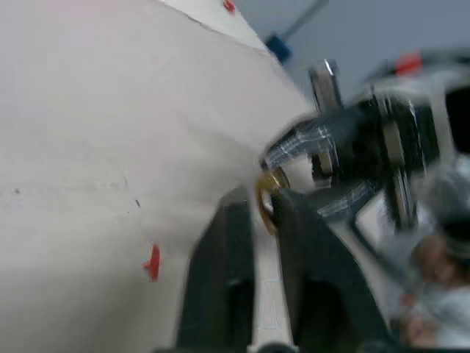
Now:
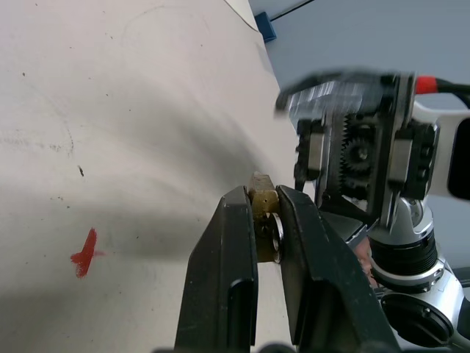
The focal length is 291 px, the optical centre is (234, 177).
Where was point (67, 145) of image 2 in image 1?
[122, 182]
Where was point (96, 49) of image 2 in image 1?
[130, 105]
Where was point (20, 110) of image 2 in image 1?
[85, 162]
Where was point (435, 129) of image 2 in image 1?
moved
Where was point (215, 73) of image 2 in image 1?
[235, 100]
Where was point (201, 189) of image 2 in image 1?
hidden
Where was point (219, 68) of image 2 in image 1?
[237, 95]
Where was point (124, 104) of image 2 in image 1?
[160, 143]
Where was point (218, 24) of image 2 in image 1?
[229, 58]
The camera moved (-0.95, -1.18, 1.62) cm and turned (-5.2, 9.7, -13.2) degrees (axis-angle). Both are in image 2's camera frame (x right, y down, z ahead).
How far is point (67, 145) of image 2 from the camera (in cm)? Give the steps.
Same point in image 1: (122, 182)
Lens distortion: small
Corrected for the turn = (122, 182) rotated by (5.2, -9.7, 13.2) degrees = (65, 121)
Shift in y = 121 - 145 = -24 px
Pixels from centre = 121 - 177 = -56 px
Depth = (focal length · move down - pixels from centre · move ahead) / shift = (291 · (-1.18) - (-56) · 1.62) / (-24) = (-343.38 - (-90.72)) / (-24) = -252.66 / (-24) = 10.5 cm
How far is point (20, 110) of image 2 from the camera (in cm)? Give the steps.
Same point in image 1: (85, 162)
Lens distortion: small
Corrected for the turn = (85, 162) rotated by (5.2, -9.7, 13.2) degrees = (26, 88)
Shift in y = 88 - 110 = -22 px
Pixels from centre = 88 - 177 = -89 px
Depth = (focal length · move down - pixels from centre · move ahead) / shift = (291 · (-1.18) - (-89) · 1.62) / (-22) = (-343.38 - (-144.18)) / (-22) = -199.2 / (-22) = 9.1 cm
